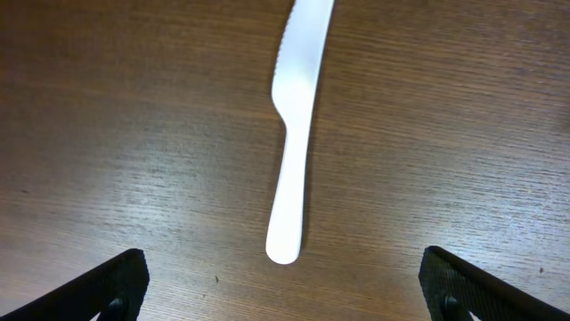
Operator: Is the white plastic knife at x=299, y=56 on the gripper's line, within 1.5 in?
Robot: No
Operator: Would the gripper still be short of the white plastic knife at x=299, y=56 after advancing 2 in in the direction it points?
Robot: Yes
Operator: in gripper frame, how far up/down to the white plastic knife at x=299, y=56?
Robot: Up 2.2 in
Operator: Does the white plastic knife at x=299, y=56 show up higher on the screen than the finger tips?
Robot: Yes
